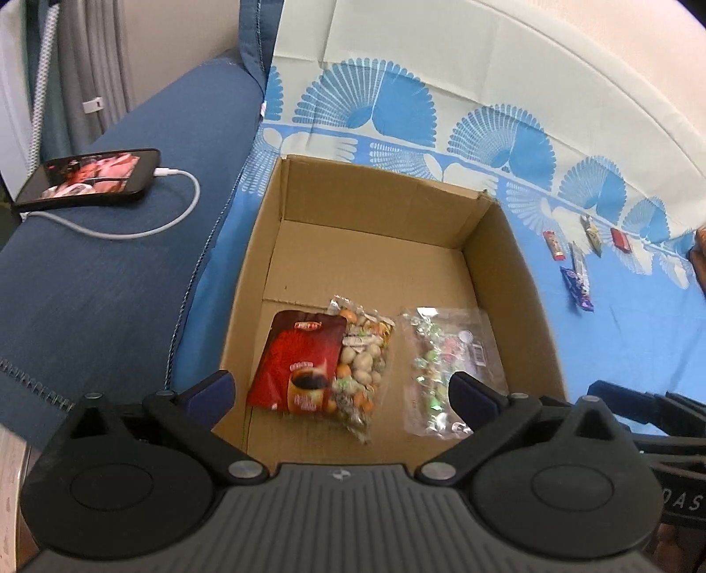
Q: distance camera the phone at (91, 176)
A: 22.0 centimeters
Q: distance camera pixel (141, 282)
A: 23.1 centimeters
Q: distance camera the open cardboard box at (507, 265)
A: 34.2 centimeters
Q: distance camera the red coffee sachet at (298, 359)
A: 28.9 centimeters
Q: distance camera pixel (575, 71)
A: 43.2 centimeters
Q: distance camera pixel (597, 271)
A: 52.5 centimeters
